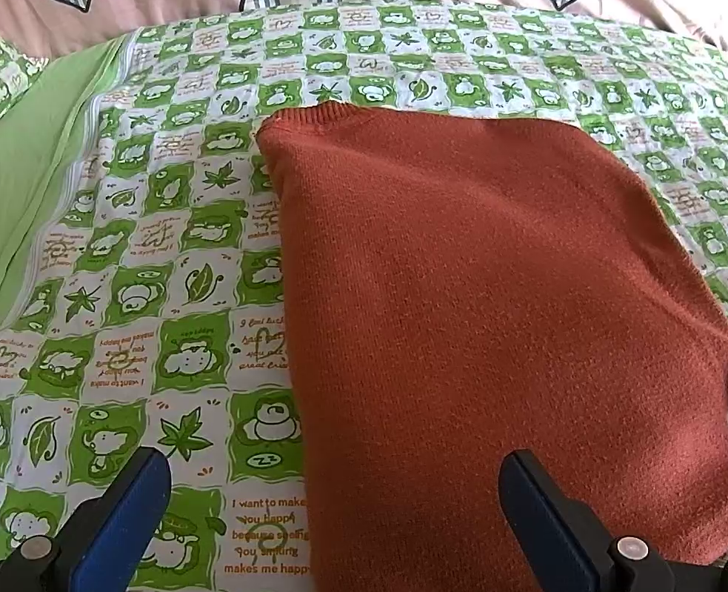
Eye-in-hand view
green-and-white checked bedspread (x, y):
(165, 289)
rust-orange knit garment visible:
yes
